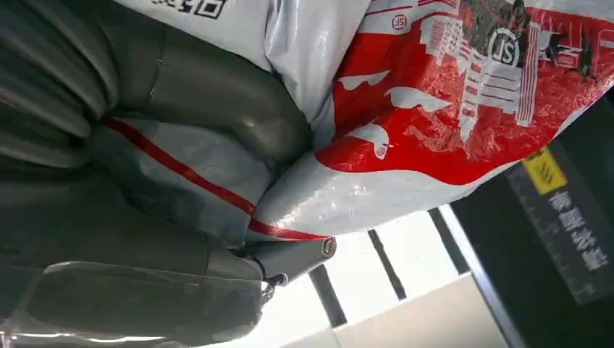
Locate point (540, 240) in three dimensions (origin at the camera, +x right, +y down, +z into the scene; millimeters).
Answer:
(181, 50, 241)

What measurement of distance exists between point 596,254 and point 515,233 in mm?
55

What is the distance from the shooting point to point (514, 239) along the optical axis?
24.5cm

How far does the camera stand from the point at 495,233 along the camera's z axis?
24.8 centimetres

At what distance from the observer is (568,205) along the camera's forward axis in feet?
0.79

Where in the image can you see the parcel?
(450, 109)

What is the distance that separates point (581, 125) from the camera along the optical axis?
0.24 meters

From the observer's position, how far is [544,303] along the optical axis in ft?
0.77

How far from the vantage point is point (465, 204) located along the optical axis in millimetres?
255

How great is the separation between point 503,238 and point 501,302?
50 millimetres

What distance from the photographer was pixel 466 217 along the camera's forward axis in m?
0.25

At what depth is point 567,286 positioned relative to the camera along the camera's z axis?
233mm

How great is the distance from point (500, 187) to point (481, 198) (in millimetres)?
17

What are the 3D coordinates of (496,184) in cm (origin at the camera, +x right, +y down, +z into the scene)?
(15.3, 0.7, 25.2)
